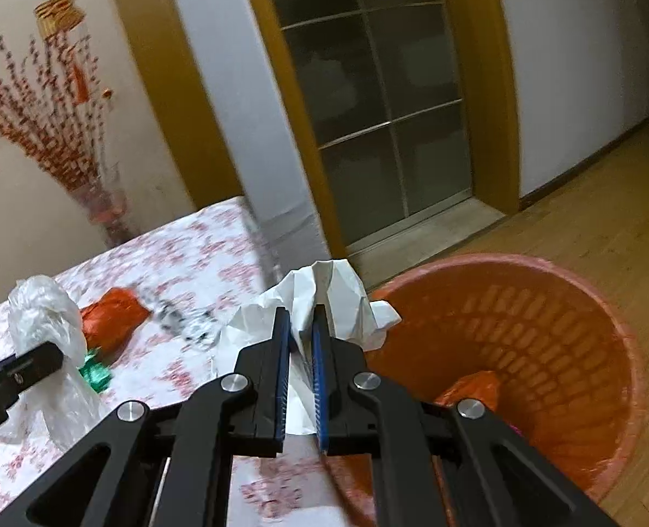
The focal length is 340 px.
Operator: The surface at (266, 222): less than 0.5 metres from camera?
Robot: No.
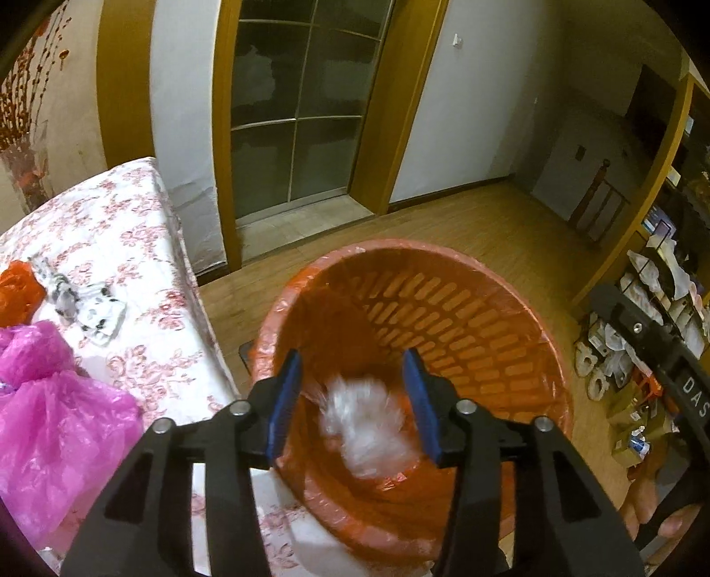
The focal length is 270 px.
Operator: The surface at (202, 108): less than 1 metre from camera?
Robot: Yes.
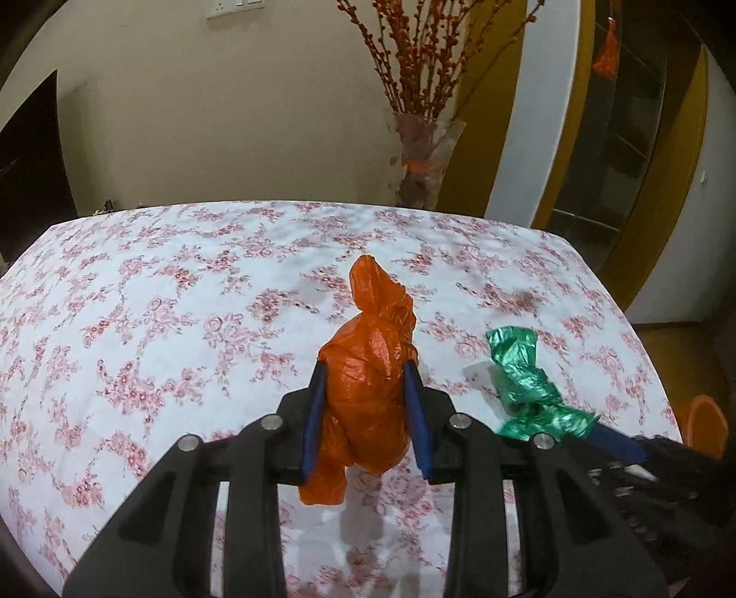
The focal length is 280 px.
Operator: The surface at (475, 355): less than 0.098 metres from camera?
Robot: No.
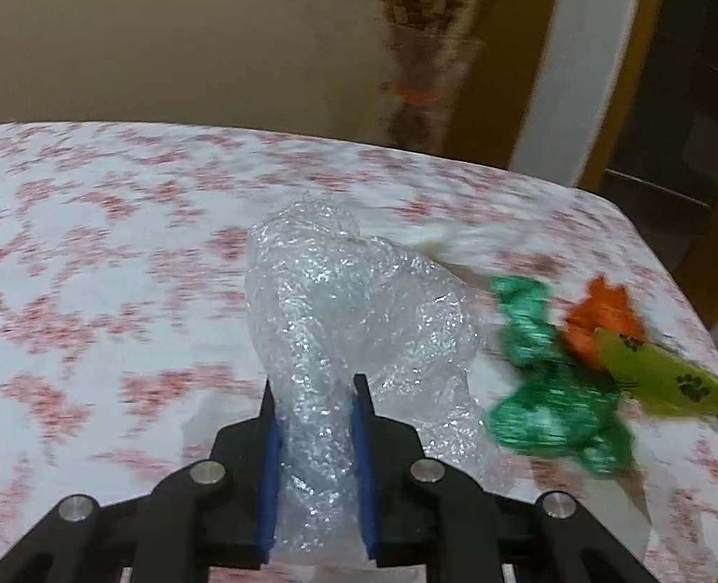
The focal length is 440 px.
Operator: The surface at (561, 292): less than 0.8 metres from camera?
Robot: Yes.
